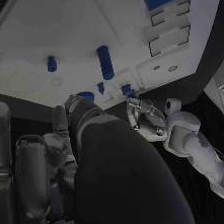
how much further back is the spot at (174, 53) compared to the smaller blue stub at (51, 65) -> approx. 3.6 in
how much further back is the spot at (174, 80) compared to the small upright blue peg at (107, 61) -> approx. 8.3 in
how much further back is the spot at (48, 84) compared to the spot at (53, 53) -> approx. 3.0 in
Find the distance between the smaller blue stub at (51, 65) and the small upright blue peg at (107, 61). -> approx. 2.9 in
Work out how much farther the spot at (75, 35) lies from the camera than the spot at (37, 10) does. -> approx. 1.8 in
